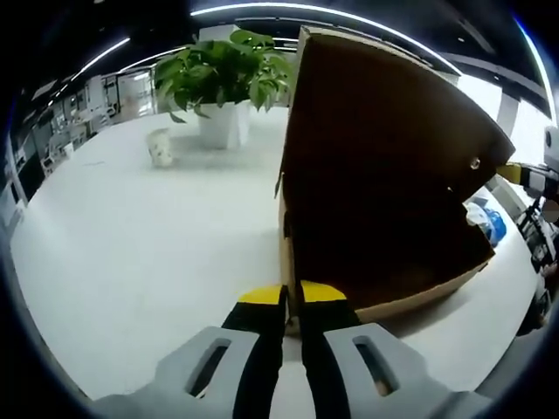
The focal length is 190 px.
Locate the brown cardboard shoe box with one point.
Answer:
(384, 175)

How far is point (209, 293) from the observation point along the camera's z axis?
0.587ft

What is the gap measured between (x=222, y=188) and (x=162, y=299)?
0.220 m

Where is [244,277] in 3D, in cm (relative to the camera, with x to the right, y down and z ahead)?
(-5.1, 8.9, 20.2)

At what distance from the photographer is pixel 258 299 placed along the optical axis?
0.086 metres

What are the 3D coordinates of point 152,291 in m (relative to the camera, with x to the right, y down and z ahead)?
(-0.167, 0.111, 0.163)

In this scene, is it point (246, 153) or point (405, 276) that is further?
point (246, 153)

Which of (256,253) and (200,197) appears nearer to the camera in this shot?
(256,253)

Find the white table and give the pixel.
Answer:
[131,263]

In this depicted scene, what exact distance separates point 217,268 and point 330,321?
0.178m

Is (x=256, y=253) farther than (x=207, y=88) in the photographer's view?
No

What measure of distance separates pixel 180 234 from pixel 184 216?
1.44 inches

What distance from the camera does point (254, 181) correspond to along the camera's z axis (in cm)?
35.1

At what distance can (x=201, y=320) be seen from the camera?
152 mm

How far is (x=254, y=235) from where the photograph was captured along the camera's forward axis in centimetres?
25.3

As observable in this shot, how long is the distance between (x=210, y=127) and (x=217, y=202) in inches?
9.06

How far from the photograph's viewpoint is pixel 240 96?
361 millimetres

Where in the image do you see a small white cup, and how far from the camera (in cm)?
[161,147], 34.7 cm

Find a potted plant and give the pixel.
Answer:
(223, 74)

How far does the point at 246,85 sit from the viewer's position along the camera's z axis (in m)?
0.349

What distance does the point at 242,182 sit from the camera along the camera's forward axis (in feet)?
1.141
